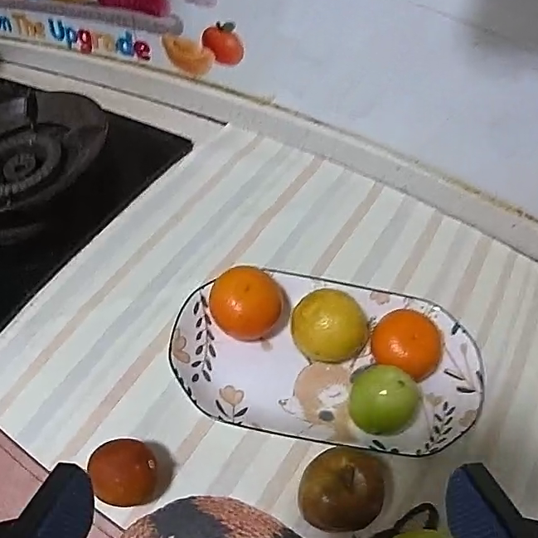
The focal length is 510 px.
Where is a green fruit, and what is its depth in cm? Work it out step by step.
Pixel: (385, 399)
Opposite edges: (349, 391), (418, 412)
Span in the image = √((418 - 349)² + (412 - 391)²) = 72 px
Physical span ≈ 5.7 cm
Depth = focal length · physical span / span in the image = 510 · 5.7 / 72 = 40.4 cm
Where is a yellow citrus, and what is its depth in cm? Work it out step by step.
Pixel: (328, 326)
Opposite edges: (290, 326), (369, 326)
Span in the image = 369 - 290 = 79 px
Physical span ≈ 6.6 cm
Depth = focal length · physical span / span in the image = 510 · 6.6 / 79 = 42.6 cm
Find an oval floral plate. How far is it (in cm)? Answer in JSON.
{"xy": [210, 357], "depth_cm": 45.0}
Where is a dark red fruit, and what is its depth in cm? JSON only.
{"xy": [131, 472], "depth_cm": 35.1}
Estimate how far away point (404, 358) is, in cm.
41.0
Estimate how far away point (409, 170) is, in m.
0.556
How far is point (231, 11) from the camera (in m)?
0.516
